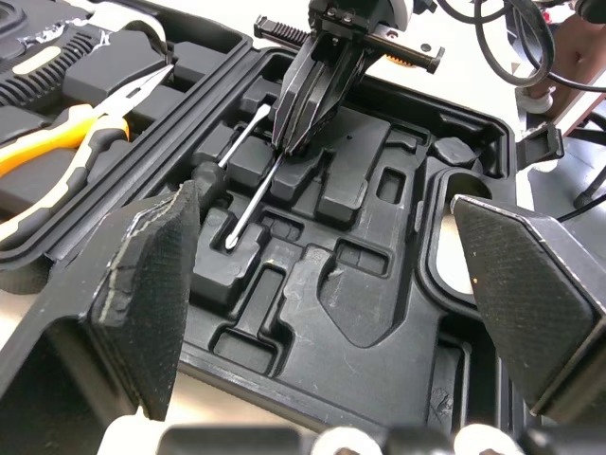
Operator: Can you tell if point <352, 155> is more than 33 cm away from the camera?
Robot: No.
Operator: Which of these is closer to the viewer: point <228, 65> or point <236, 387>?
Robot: point <236, 387>
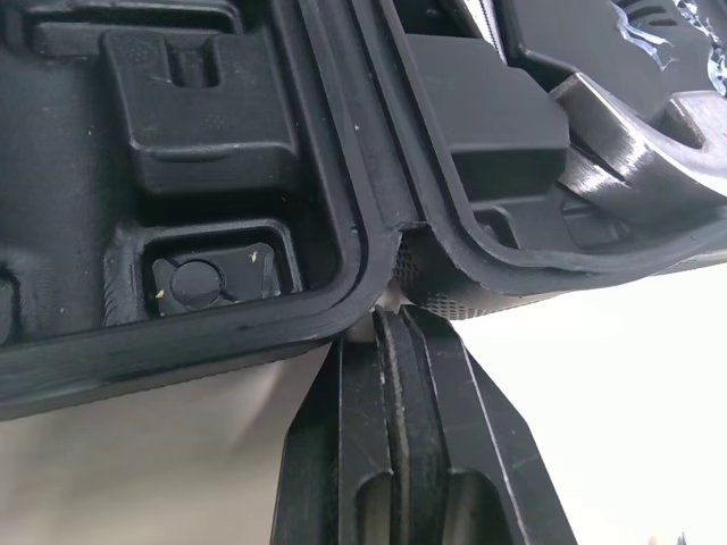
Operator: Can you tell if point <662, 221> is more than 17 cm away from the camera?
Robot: No.
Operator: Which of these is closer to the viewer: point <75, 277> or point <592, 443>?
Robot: point <75, 277>
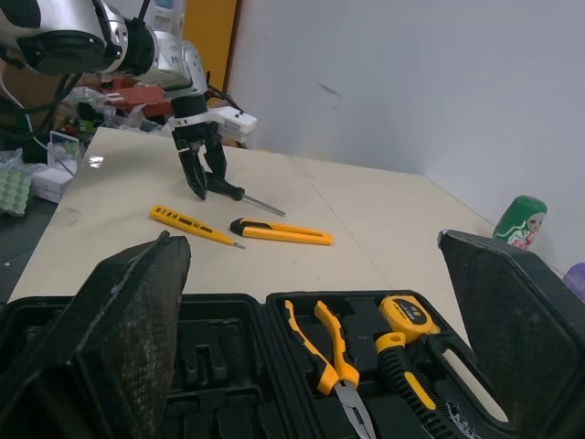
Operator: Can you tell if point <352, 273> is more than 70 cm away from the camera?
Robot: No.
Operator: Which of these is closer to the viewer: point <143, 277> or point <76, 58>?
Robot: point <143, 277>
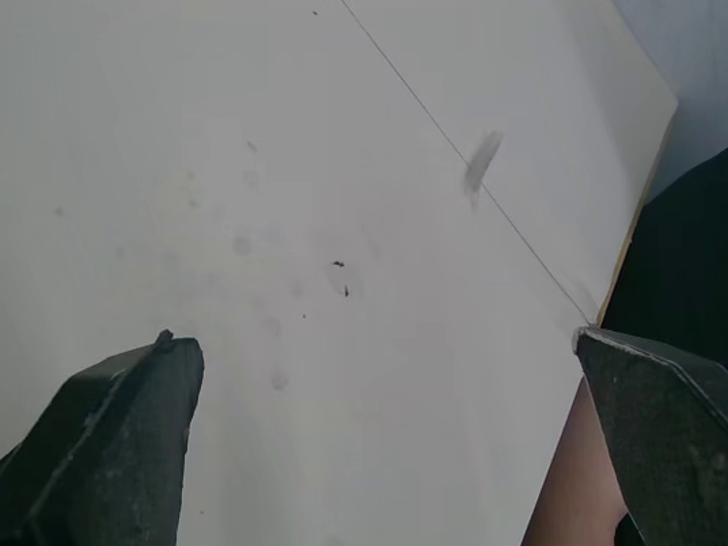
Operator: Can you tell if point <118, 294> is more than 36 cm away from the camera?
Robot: No.
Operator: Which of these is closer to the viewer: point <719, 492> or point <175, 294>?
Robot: point <719, 492>
